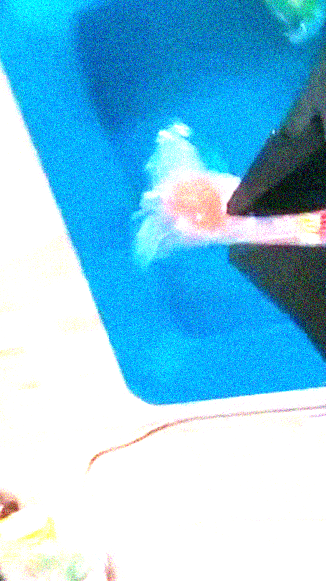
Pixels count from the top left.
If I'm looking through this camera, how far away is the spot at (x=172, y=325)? 30.0 centimetres.
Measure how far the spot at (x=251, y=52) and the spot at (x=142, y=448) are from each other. 31.2 centimetres.
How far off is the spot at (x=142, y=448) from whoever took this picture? 36.0 centimetres.
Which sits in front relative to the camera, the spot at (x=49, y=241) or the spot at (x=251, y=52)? The spot at (x=251, y=52).
